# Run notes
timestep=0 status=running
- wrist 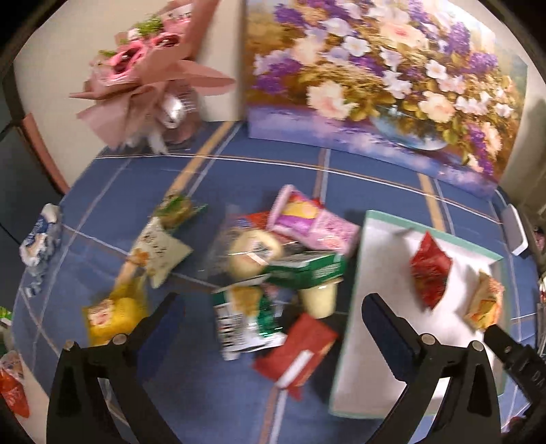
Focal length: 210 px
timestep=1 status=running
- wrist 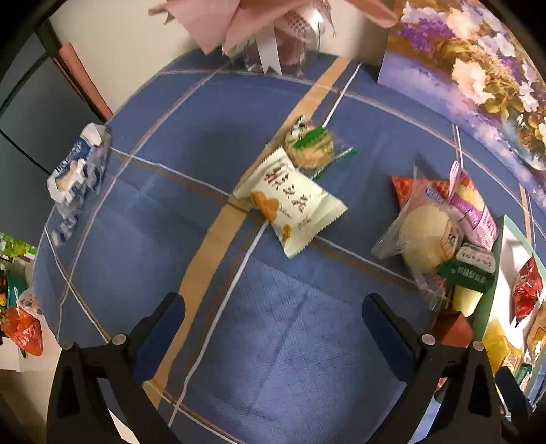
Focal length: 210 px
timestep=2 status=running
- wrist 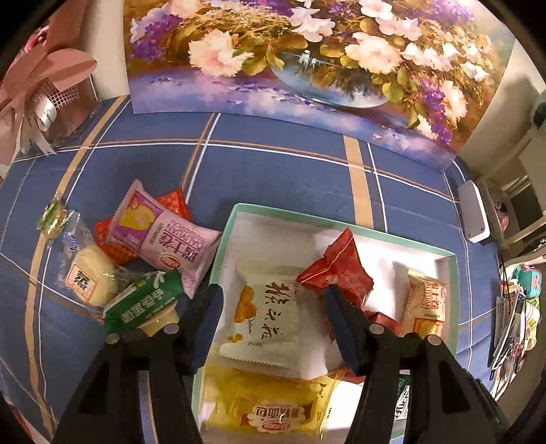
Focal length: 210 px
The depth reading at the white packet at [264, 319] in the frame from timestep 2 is 0.160 meters.
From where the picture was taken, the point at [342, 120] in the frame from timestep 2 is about 0.268 meters away.
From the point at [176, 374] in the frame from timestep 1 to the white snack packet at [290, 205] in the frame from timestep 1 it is 0.192 meters.
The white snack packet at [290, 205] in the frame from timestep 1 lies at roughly 0.175 meters from the camera.
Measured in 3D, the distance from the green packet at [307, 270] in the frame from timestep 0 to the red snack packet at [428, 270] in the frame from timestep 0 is 0.142 meters.
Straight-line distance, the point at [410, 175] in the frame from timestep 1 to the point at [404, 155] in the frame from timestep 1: 0.028 meters.
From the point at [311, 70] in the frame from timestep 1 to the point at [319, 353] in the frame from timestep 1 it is 0.396 meters.
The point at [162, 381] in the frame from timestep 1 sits 0.149 meters from the camera.
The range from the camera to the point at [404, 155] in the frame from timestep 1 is 0.202 meters.
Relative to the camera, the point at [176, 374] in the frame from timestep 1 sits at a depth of 0.152 meters.
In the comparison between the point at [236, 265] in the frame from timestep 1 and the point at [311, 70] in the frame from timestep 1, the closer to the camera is the point at [236, 265] in the frame from timestep 1.
